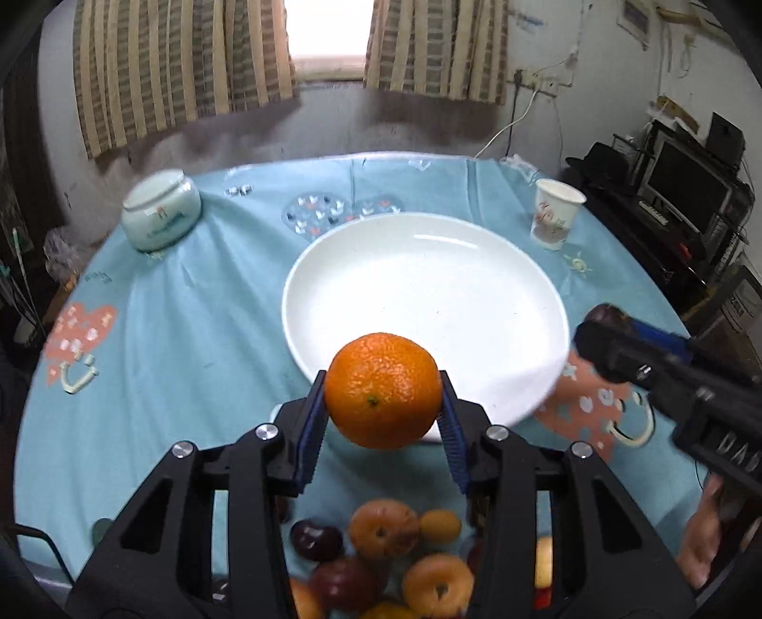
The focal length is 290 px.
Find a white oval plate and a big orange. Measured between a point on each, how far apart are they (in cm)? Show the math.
White oval plate: at (440, 282), depth ≈ 29.7 cm
Big orange: at (382, 381), depth ≈ 9.3 cm
Difference in the image plane ≈ 7.6 cm
Depth difference = 29.7 - 9.3 = 20.4 cm
Total distance = √(difference in the image plane² + depth difference²) = √(7.6² + 20.4²) = 21.8 cm
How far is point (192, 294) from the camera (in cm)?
27.6
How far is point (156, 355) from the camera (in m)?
0.219
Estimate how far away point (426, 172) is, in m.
0.474
